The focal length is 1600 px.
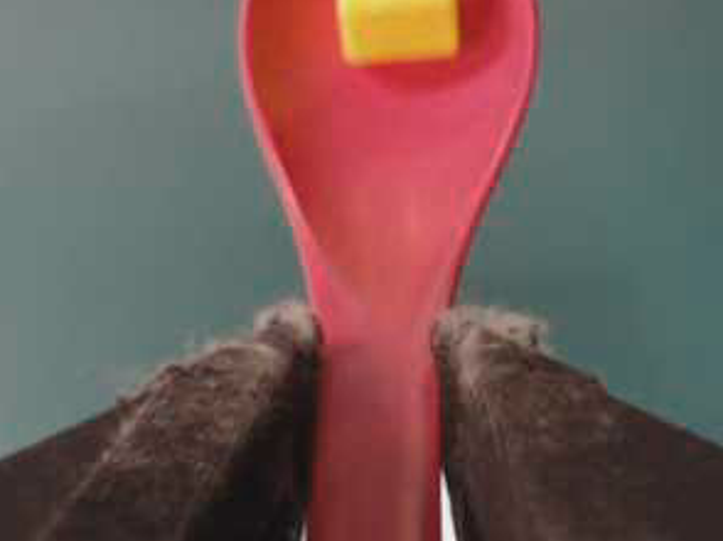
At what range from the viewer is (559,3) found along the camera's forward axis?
0.527 m

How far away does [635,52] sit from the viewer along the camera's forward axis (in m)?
0.516

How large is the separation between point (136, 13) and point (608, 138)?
0.531ft

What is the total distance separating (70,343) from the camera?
18.82 inches

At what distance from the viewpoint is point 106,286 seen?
487mm

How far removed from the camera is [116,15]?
1.753ft

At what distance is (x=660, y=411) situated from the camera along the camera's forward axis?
0.458 m

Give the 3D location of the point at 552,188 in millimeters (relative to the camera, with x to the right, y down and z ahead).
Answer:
(59, -26, 494)

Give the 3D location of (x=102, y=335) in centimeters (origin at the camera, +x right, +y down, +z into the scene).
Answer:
(-7.7, 1.9, 47.9)

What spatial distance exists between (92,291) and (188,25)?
101 mm

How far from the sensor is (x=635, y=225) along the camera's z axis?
0.487 m

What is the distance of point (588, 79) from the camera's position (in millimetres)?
512

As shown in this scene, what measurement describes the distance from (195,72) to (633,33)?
5.63 inches

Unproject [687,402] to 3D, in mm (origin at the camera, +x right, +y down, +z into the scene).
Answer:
(94, 38, 459)

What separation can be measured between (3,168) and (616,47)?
200 mm

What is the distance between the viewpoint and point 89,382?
1.548ft
